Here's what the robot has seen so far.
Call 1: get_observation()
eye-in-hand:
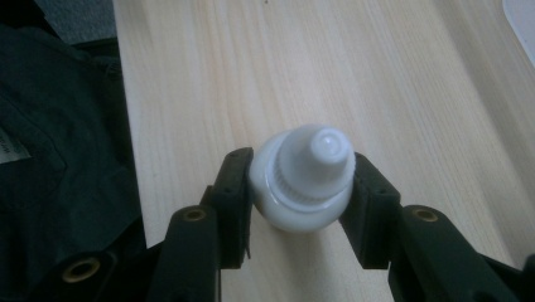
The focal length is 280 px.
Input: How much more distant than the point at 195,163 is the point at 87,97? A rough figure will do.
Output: 82 mm
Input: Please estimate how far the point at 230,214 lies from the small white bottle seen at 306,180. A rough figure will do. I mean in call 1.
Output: 22 mm
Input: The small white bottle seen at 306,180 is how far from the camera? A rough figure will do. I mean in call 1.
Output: 73 mm
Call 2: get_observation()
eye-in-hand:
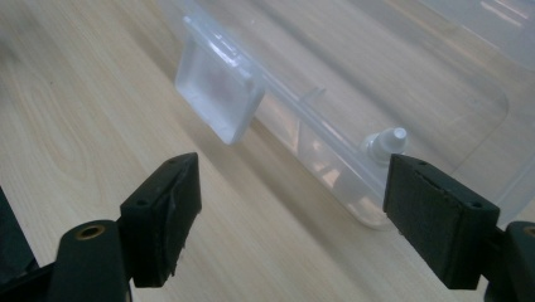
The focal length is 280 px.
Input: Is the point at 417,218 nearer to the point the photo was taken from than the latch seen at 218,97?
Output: yes
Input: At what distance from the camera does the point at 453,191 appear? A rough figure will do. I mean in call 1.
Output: 131 mm
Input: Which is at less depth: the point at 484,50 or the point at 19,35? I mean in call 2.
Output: the point at 484,50
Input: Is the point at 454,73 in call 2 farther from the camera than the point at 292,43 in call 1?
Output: yes
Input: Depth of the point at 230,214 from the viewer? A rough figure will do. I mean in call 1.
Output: 74 mm
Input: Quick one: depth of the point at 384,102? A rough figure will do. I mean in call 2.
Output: 244 mm
